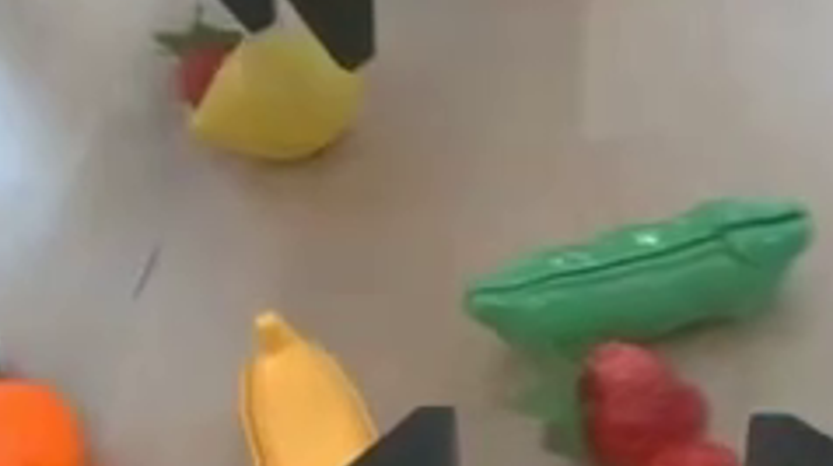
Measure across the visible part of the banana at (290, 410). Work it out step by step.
True span ≈ 3.1 cm
Endpoints: (241, 426), (355, 390)
Span in the image = sqrt((355 - 241)^2 + (426 - 390)^2) = 120 px
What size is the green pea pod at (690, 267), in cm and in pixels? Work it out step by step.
True span ≈ 9.2 cm
Endpoints: (476, 319), (810, 239)
Span in the image = sqrt((810 - 476)^2 + (319 - 239)^2) = 343 px
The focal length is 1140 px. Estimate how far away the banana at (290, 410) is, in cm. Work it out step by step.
Depth = focal length * true span / span in the image = 1140 * 3.1 / 120 = 29.4 cm
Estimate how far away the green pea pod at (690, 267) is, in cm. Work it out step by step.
Depth = focal length * true span / span in the image = 1140 * 9.2 / 343 = 30.6 cm
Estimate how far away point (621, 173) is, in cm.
36.6
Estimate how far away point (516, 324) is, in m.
0.305
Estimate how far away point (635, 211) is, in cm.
35.5
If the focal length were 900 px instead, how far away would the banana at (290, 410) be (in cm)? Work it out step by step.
Depth = focal length * true span / span in the image = 900 * 3.1 / 120 = 23.2 cm
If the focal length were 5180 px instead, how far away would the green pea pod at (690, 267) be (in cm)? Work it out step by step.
Depth = focal length * true span / span in the image = 5180 * 9.2 / 343 = 138.9 cm
